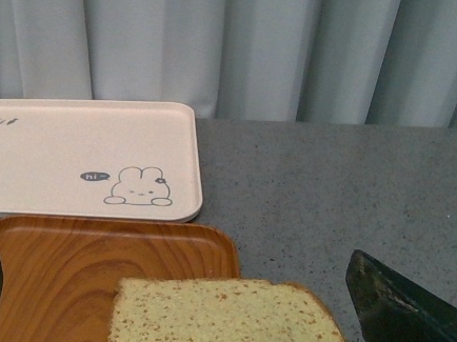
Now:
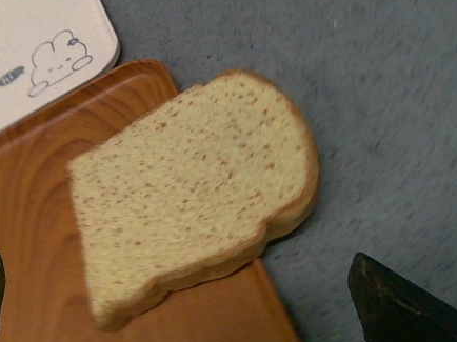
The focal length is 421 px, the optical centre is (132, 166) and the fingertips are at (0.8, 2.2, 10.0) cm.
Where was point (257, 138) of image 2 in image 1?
out of view
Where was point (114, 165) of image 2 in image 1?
[165, 305]
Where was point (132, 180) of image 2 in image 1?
[177, 327]
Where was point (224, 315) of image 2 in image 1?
out of view
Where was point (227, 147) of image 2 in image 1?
out of view
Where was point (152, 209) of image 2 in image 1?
out of view
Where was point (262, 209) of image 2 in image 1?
out of view
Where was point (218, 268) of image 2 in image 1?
out of view
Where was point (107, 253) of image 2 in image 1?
out of view
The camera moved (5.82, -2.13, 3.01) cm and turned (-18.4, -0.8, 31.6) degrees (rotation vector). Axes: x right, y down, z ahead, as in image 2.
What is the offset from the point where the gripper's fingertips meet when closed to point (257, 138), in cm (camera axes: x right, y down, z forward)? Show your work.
Same point in image 1: out of view, so can't triangulate
Depth ≈ 21.8 cm
Right of the camera = (x - centre x) × depth / focal length = (257 - 132) × 21.8 / 421 = 6.5 cm
Down from the camera = (y - centre y) × depth / focal length = (138 - 166) × 21.8 / 421 = -1.4 cm
From the fingertips = (right, down, depth) - fingertips = (6.5, -1.4, 21.8) - (0.8, 2.2, 10.0) = (5.7, -3.6, 11.8) cm
Is that point where the fingertips would close? no
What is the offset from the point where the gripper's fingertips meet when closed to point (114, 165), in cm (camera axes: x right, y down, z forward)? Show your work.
Same point in image 1: (165, 305)
Lens distortion: small
Without the rotation = (165, 305) rotated by (18.4, 0.8, -31.6) degrees = (199, 134)
Disparity in x = 199 - 114 = 85 px
Pixels from centre = 199 - 132 = 67 px
Depth = (focal length × move right - pixels from centre × move ahead) / disparity = (421 × 5.82 - 67 × 3.01) / 85 = (2450.22 - 201.67) / 85 = 2248.55 / 85 = 26.5 cm
Right of the camera = (x - centre x) × depth / focal length = (114 - 132) × 26.5 / 421 = -1.1 cm
Down from the camera = (y - centre y) × depth / focal length = (165 - 166) × 26.5 / 421 = -0.1 cm
From the fingertips = (right, down, depth) - fingertips = (-1.1, -0.1, 26.5) - (0.8, 2.2, 10.0) = (-1.9, -2.3, 16.5) cm
Is that point where the fingertips would close? no
